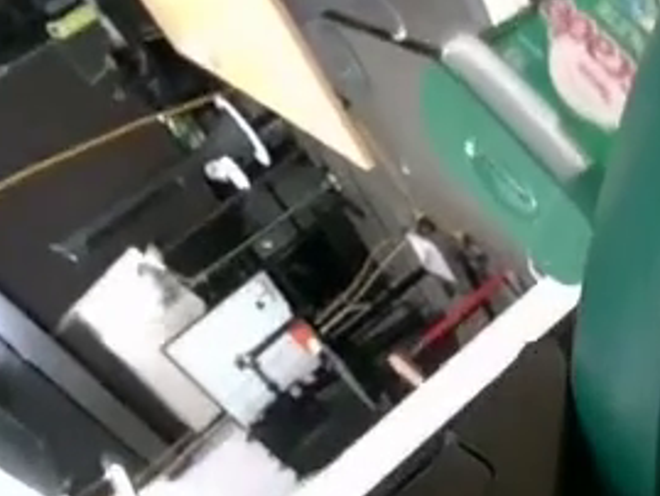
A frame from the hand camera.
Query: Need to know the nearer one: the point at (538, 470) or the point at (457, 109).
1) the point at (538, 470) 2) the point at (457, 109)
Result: 1) the point at (538, 470)
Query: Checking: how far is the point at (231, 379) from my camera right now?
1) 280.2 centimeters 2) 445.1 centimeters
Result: 2) 445.1 centimeters
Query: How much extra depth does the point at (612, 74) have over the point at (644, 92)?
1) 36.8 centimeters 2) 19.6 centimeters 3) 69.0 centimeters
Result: 1) 36.8 centimeters
